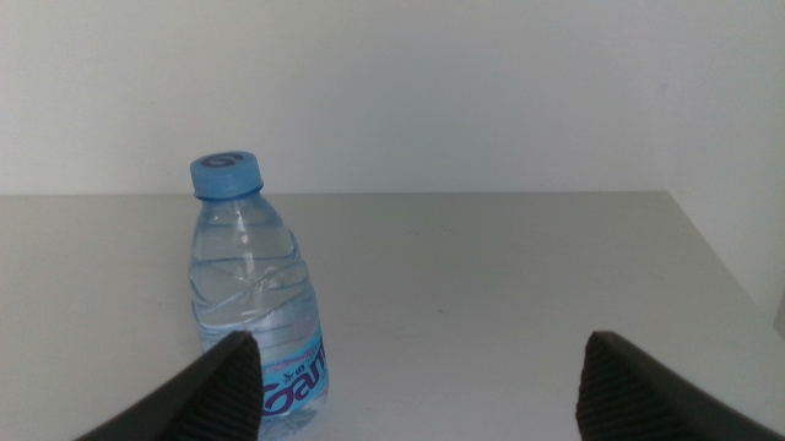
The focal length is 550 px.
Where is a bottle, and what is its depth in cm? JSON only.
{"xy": [252, 288], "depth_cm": 27.4}
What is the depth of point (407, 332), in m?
0.409
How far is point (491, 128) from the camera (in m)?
0.574
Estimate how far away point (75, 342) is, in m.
0.414
